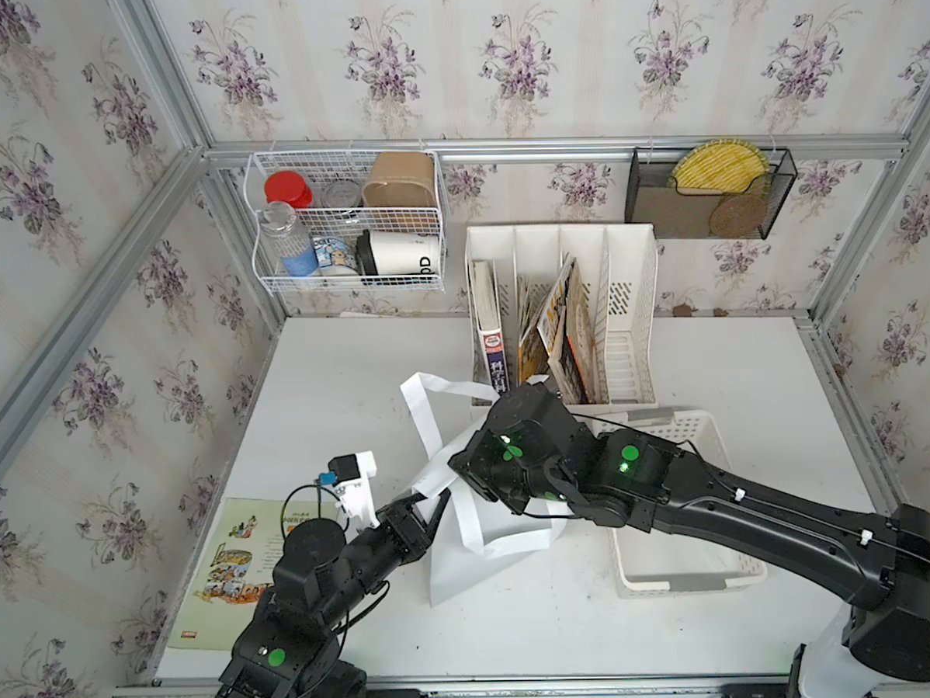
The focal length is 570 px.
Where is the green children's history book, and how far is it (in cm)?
(221, 591), 85.4 cm
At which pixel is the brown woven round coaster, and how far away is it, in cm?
(731, 216), 98.7 cm
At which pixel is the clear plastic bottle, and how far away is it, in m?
(289, 245), 0.928 m
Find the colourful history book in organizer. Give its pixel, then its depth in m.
(577, 362), 0.946 m
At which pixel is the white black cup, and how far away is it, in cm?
(377, 253), 93.8 cm
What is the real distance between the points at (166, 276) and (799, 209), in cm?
111.8
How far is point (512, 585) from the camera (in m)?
0.86
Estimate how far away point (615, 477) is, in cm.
49.3
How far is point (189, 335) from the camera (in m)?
0.96
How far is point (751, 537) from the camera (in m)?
0.46
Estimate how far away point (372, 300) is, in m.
1.24
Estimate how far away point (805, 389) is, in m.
1.10
